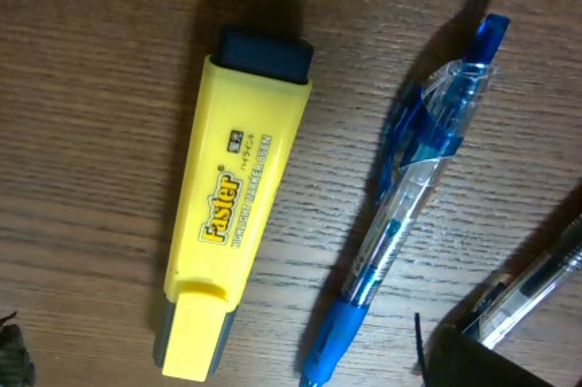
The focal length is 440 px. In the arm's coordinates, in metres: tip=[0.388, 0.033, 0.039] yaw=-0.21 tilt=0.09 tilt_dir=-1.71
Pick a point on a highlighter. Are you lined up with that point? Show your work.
Highlighter: pixel (234, 197)
Spot straight below the gripper: (228, 251)
Error right in the picture ≈ 0.002 m
Error up in the picture ≈ 0.018 m
Picture right, in the arm's axes = (cos(yaw), sin(yaw)) = (cos(-0.21), sin(-0.21)) = (0.978, -0.208)
Picture up, in the arm's axes = (-sin(yaw), cos(yaw)) = (0.208, 0.978)
Move = error right · picture right + error up · picture up = 0.002 · (0.978, -0.208) + 0.018 · (0.208, 0.978) = (0.006, 0.017) m
Target = tip + move = (0.388, 0.033) + (0.006, 0.017) = (0.394, 0.050) m
Length of the move = √(0.006² + 0.017²) = 0.018 m
Lined up (within 0.02 m)? 0.018 < 0.02, so yes
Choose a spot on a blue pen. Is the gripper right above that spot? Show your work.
Blue pen: pixel (393, 217)
Spot straight below the gripper: (228, 251)
Error right in the picture ≈ 0.047 m
Error up in the picture ≈ 0.009 m
Picture right, in the arm's axes = (cos(yaw), sin(yaw)) = (cos(-0.21), sin(-0.21)) = (0.978, -0.208)
Picture up, in the arm's axes = (-sin(yaw), cos(yaw)) = (0.208, 0.978)
Move = error right · picture right + error up · picture up = 0.047 · (0.978, -0.208) + 0.009 · (0.208, 0.978) = (0.048, -0.001) m
Target = tip + move = (0.388, 0.033) + (0.048, -0.001) = (0.436, 0.032) m
Length of the move = √(0.048² + (-0.001)²) = 0.048 m
Lined up (within 0.02 m)? 0.048 ≥ 0.02, so no
